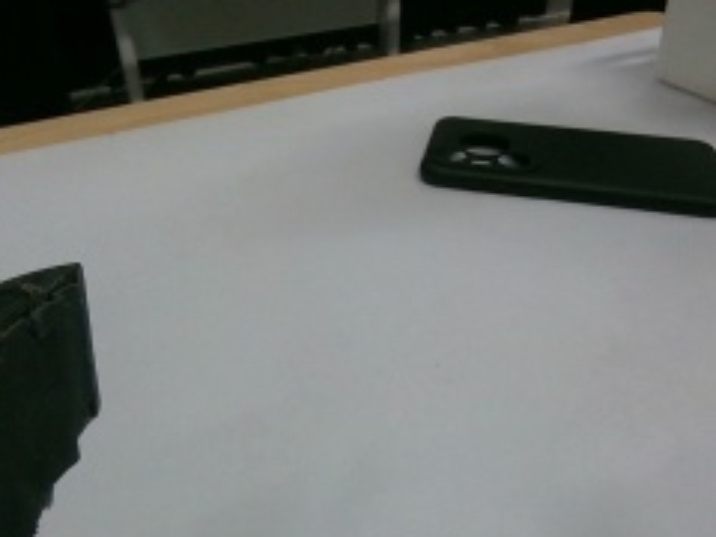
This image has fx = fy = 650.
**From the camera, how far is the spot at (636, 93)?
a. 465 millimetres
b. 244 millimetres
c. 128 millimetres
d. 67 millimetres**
a. 465 millimetres

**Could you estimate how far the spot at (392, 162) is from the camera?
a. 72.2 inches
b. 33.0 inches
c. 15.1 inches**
c. 15.1 inches

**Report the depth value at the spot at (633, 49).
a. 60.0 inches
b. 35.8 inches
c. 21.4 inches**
c. 21.4 inches

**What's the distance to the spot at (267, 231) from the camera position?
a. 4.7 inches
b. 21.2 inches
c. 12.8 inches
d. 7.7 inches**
c. 12.8 inches

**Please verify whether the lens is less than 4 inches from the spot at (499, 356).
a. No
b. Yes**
a. No

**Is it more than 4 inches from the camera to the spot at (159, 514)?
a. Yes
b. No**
a. Yes

